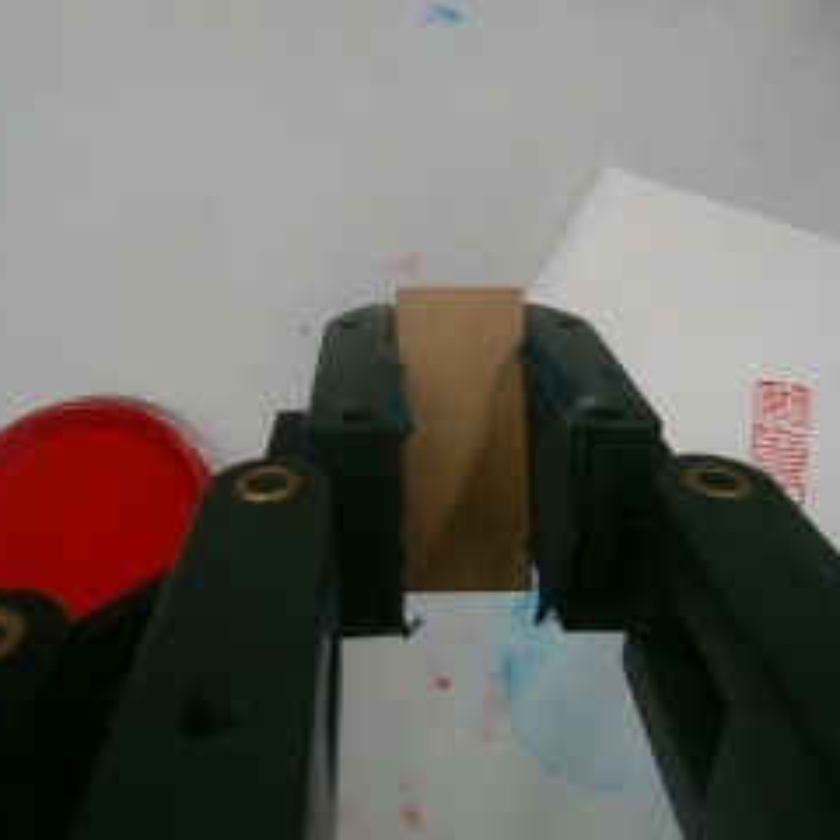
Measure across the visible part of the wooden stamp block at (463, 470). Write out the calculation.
Real span ~ 4.0 cm
Edges: (459, 287), (467, 588)
Apparent span = sqrt((467 - 459)**2 + (588 - 287)**2) = 301 px
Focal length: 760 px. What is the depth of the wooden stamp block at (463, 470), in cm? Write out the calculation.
Depth = focal length * real span / apparent span = 760 * 4.0 / 301 = 10.1 cm
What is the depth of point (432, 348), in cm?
9.9
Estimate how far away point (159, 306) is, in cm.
22.1
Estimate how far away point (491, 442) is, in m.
0.100
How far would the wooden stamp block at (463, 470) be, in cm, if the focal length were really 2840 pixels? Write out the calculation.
Depth = focal length * real span / apparent span = 2840 * 4.0 / 301 = 37.7 cm
